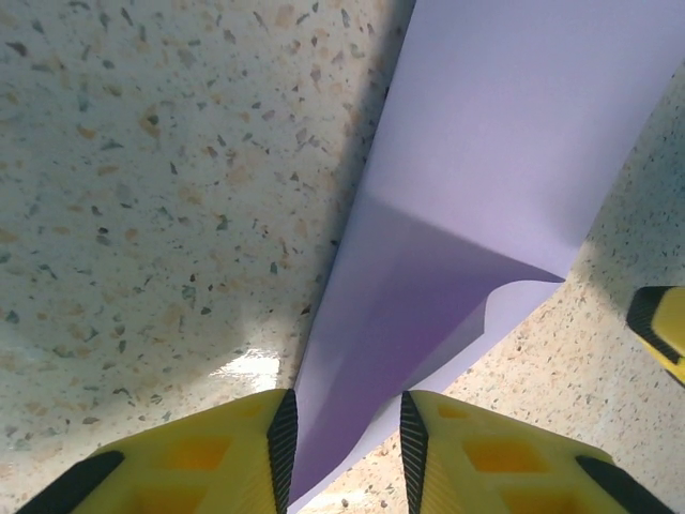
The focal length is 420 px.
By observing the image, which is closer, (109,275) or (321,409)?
(109,275)

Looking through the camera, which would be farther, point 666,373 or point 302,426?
point 666,373

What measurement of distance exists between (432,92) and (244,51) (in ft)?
0.16

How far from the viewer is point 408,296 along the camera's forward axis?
125mm

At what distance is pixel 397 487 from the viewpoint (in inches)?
5.82

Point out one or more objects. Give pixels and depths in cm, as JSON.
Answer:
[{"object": "paper", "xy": [503, 140], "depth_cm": 12.7}]

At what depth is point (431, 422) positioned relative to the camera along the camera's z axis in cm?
7.2

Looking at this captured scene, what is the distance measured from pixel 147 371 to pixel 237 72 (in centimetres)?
7.0

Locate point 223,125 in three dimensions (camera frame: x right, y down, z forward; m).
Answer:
(-0.026, -0.028, 0.091)

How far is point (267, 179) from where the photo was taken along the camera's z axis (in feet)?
0.32

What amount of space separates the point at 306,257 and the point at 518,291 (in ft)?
0.28

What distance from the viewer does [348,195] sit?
10.9cm

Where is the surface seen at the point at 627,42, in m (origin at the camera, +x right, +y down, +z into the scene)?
(0.098, -0.074, 0.142)

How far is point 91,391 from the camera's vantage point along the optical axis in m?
0.09

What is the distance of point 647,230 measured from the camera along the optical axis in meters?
0.18

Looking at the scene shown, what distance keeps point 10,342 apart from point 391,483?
0.401 feet

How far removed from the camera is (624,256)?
17.9 cm

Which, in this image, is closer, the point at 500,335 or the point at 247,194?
the point at 247,194
